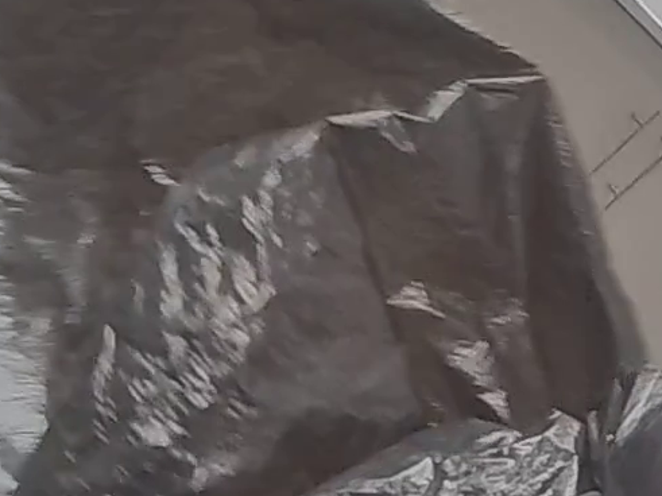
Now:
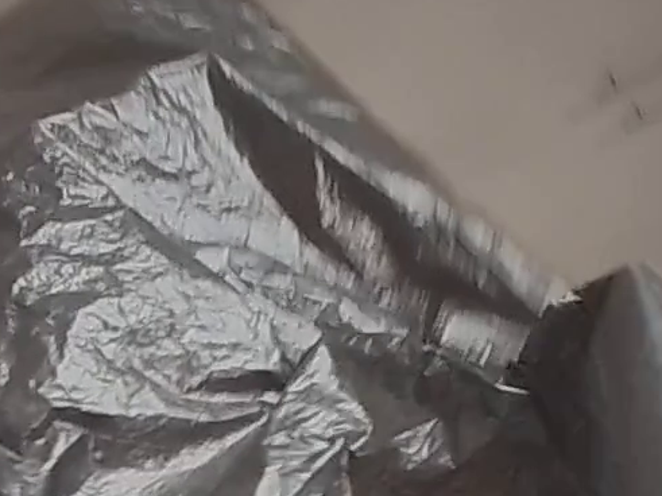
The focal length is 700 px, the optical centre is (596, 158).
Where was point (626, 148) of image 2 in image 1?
[614, 221]
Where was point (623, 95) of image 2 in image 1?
[597, 179]
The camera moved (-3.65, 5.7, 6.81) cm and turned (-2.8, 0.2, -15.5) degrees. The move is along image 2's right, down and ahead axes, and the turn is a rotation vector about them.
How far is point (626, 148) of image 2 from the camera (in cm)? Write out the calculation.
Match in image 1: (614, 221)
Lens distortion: small
Corrected for the turn = (614, 221) rotated by (2.8, -0.2, 15.5) degrees = (599, 189)
Shift in y = 189 - 148 = 41 px
Pixels from centre = 189 - 158 = 31 px
Depth = (focal length * move down - pixels from centre * move ahead) / shift = (700 * 5.7 - 31 * 6.81) / 41 = (3990 - 211.11) / 41 = 3778.89 / 41 = 92.2 cm
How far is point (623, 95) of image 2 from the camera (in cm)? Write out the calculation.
Match in image 1: (597, 179)
Lens distortion: small
Corrected for the turn = (597, 179) rotated by (2.8, -0.2, 15.5) degrees = (594, 144)
Shift in y = 144 - 95 = 49 px
Pixels from centre = 144 - 158 = -14 px
Depth = (focal length * move down - pixels from centre * move ahead) / shift = (700 * 5.7 - (-14) * 6.81) / 49 = (3990 - (-95.34)) / 49 = 4085.34 / 49 = 83.4 cm
